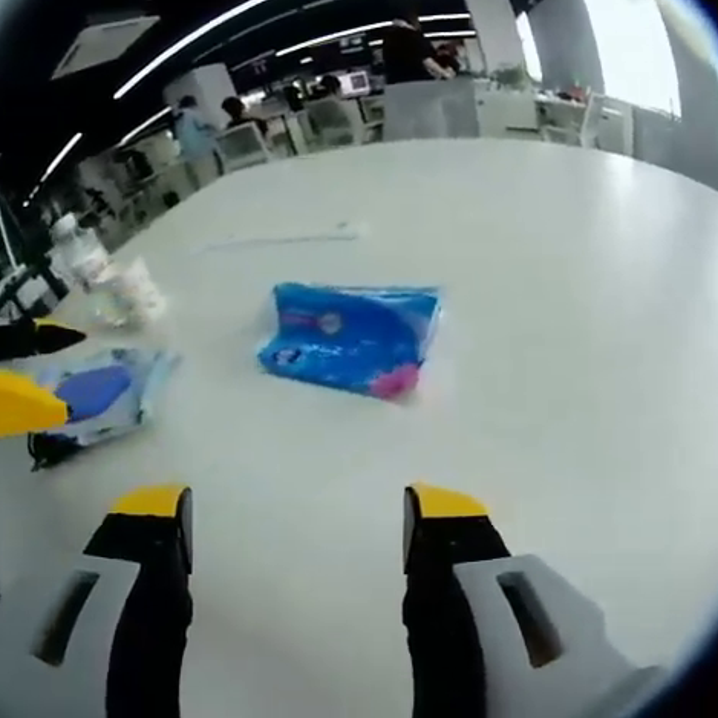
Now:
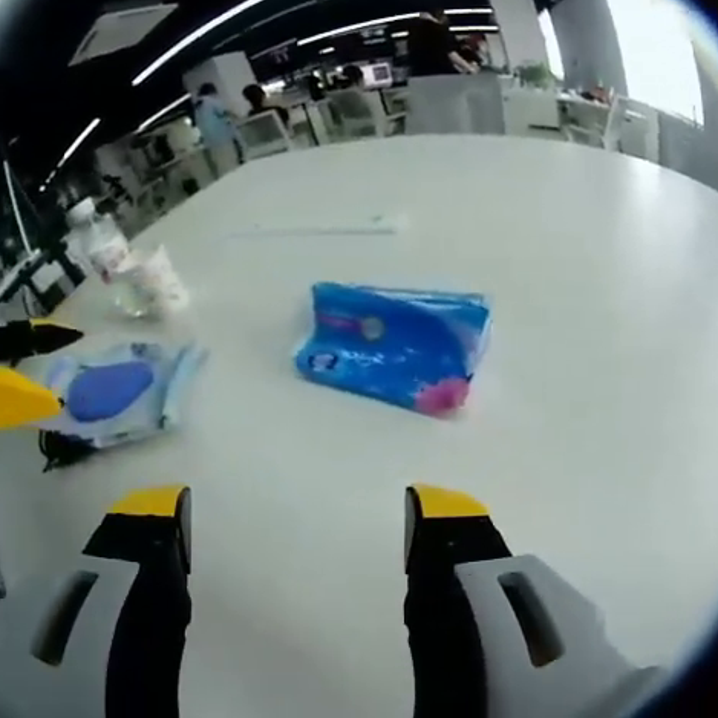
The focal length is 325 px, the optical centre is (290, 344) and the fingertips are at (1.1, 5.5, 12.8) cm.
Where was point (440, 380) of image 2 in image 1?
[394, 367]
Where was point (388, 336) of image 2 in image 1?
[345, 329]
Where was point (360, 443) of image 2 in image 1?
[319, 428]
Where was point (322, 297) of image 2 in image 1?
[284, 297]
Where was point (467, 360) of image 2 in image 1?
[419, 347]
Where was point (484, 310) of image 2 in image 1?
[433, 299]
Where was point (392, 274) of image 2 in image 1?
[358, 275]
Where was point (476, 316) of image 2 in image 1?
[426, 305]
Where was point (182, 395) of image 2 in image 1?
[158, 394]
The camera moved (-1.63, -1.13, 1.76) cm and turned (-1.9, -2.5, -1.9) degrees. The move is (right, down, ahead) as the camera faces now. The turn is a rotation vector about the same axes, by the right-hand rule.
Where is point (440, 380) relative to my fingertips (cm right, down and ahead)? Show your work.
Match in image 1: (394, 367)
Lens distortion: too large to triangulate
Depth by eye ≈ 18.9 cm
Right of the camera ≈ 9.4 cm
Down from the camera ≈ 2.3 cm
Offset = (right, down, depth) − fingertips = (9.4, 2.3, 18.9) − (1.1, 5.5, 12.8) = (8.3, -3.2, 6.1) cm
Between the fingers? no
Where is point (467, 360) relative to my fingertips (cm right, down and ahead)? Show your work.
Match in image 1: (419, 347)
Lens distortion: too large to triangulate
Depth by eye ≈ 18.3 cm
Right of the camera ≈ 11.1 cm
Down from the camera ≈ 1.0 cm
Offset = (right, down, depth) − fingertips = (11.1, 1.0, 18.3) − (1.1, 5.5, 12.8) = (10.0, -4.5, 5.5) cm
Between the fingers? no
